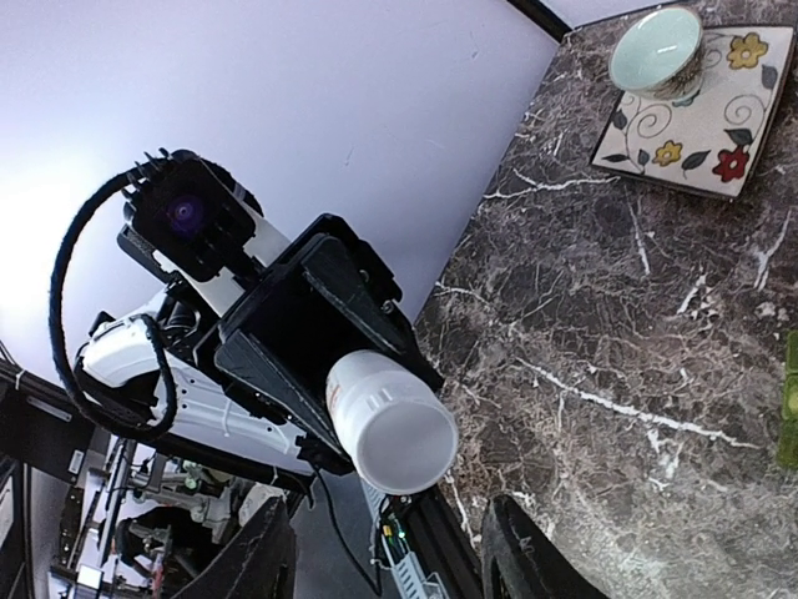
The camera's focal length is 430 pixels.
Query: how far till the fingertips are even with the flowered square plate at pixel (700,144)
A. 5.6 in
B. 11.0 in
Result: B
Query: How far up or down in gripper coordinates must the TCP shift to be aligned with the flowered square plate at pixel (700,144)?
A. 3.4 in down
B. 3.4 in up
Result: B
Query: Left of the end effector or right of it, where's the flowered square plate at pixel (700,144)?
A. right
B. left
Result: A
